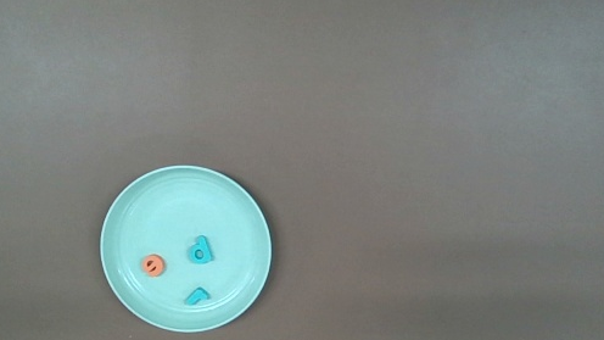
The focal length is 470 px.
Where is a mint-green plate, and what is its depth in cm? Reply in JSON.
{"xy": [171, 206], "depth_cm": 55.8}
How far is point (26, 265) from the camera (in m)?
0.581
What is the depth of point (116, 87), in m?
0.543
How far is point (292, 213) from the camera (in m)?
0.561
